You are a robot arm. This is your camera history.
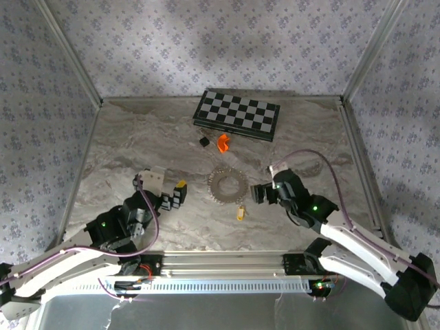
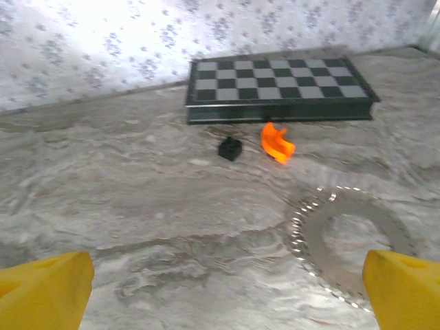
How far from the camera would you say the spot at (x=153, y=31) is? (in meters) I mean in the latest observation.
0.56
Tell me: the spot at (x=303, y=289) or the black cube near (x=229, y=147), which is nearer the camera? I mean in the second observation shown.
spot at (x=303, y=289)
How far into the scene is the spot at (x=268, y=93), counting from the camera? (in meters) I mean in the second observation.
0.51
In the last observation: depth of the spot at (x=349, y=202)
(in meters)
0.38
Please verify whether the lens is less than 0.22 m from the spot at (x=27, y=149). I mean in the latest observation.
no
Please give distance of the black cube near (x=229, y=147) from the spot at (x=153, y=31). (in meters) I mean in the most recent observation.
0.32
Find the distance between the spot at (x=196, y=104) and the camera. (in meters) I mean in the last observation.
0.49
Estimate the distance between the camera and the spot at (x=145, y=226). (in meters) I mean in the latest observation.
0.36
